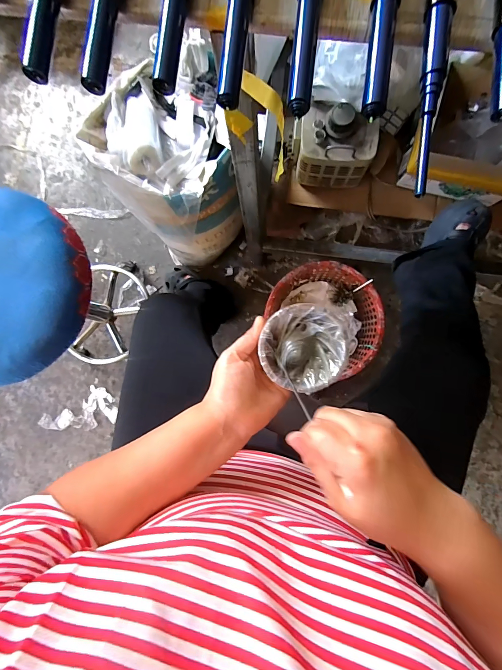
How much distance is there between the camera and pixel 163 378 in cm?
54.1

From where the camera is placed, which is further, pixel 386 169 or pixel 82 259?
pixel 386 169

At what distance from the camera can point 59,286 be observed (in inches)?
19.59

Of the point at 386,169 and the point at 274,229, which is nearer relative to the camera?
the point at 386,169

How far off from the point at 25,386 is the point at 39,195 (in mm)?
638

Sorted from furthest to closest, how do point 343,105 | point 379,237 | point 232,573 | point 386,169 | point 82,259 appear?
point 379,237
point 386,169
point 343,105
point 82,259
point 232,573

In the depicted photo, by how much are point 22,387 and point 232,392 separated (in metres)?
1.06

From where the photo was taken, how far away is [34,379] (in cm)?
103.8

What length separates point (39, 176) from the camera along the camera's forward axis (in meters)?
1.05

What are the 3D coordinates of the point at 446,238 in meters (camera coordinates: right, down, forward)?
(0.463, -0.228, 0.743)

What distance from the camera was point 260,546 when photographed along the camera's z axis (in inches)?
7.78

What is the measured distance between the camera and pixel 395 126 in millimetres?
869

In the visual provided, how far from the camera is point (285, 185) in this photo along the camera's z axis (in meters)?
0.93

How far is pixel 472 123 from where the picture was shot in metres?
0.77

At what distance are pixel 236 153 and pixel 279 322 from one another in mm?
302

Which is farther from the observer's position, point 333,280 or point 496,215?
point 496,215

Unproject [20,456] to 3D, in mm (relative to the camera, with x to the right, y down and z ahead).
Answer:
(-751, 396, 1025)

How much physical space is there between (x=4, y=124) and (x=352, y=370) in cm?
140.2

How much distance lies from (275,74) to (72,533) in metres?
1.10

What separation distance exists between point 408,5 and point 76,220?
1095 millimetres

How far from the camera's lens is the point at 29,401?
1053 mm

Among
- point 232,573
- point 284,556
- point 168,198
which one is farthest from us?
point 168,198

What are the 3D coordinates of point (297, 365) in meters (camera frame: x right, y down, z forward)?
(0.045, 0.029, 0.304)
